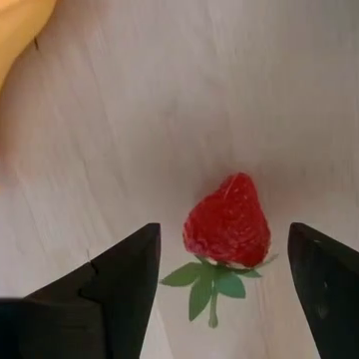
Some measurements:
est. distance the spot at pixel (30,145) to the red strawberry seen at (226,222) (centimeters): 9
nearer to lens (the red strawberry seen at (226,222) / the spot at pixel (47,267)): red strawberry seen at (226,222)
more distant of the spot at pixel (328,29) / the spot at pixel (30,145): spot at pixel (30,145)
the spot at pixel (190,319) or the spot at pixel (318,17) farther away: spot at pixel (190,319)
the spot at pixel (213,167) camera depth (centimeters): 12
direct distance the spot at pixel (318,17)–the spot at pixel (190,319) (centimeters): 13
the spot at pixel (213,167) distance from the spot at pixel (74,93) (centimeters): 6
